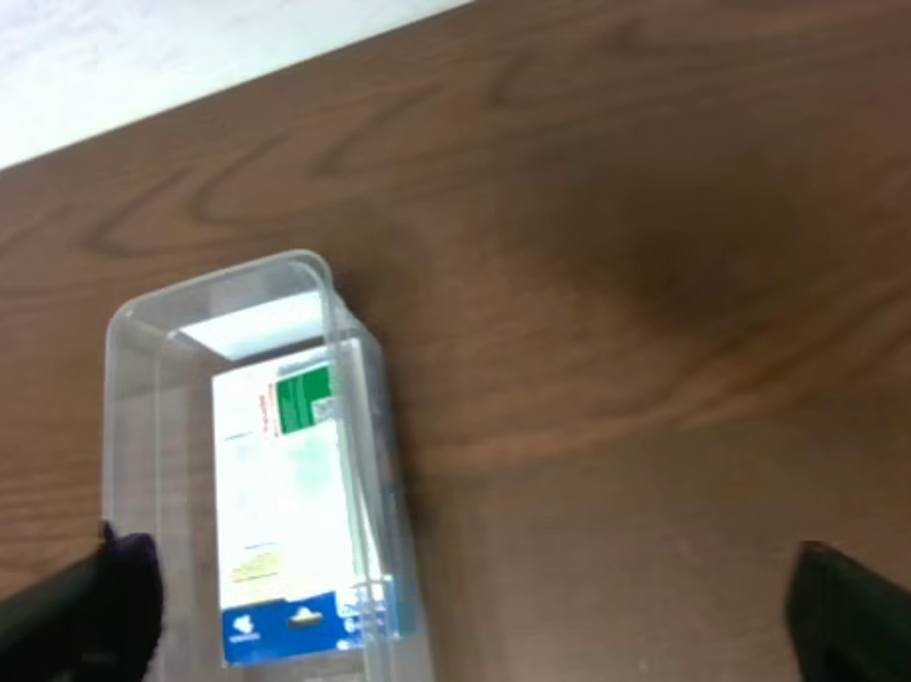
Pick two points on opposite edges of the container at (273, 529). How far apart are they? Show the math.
True size ≈ 14.3 cm
Edges: (114, 524), (397, 477)
Size in pixels = √((397 − 114)² + (524 − 477)²) = 287 px
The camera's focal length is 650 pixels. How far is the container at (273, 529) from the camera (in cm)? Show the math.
Depth = focal length × true size / size in pixels = 650 × 14.3 / 287 = 32.4 cm
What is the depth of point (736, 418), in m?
0.352
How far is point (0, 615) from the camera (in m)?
0.072
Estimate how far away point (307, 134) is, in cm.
48.5
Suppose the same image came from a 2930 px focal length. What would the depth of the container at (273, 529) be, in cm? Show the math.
Depth = focal length × true size / size in pixels = 2930 × 14.3 / 287 = 146.0 cm
